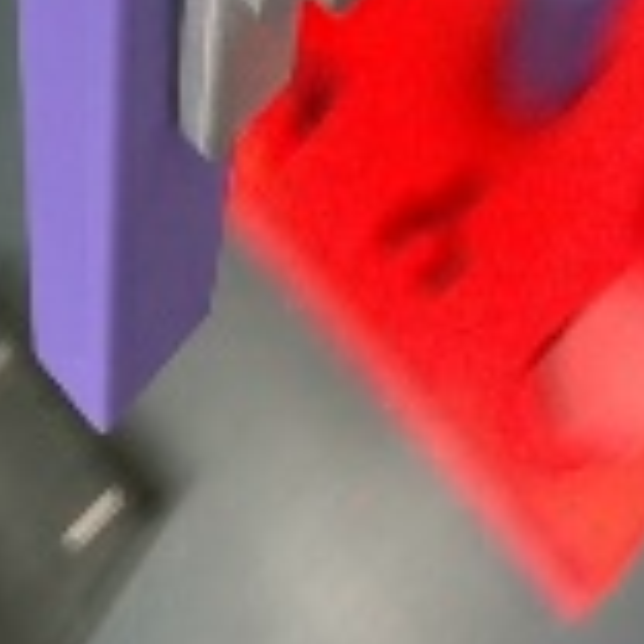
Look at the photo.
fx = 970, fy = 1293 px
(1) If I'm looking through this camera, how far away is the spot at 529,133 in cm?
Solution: 38.7
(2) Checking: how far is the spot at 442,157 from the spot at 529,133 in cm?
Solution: 3.2
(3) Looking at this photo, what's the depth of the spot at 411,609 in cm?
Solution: 42.6
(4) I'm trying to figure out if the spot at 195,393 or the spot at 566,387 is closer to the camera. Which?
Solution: spot at 566,387
